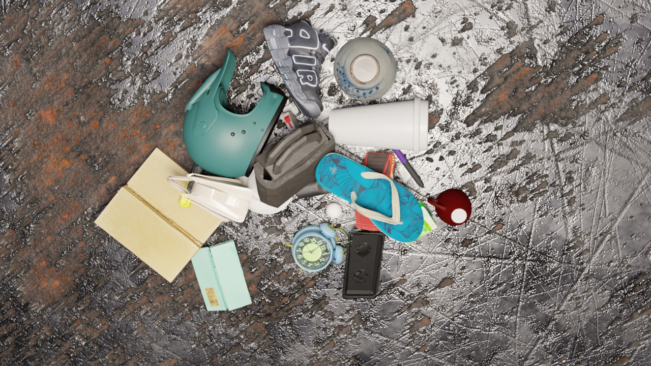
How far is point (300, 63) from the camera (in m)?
1.002
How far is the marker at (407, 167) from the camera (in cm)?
114.6
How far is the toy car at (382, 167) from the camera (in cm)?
111.8
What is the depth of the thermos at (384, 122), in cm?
108.2
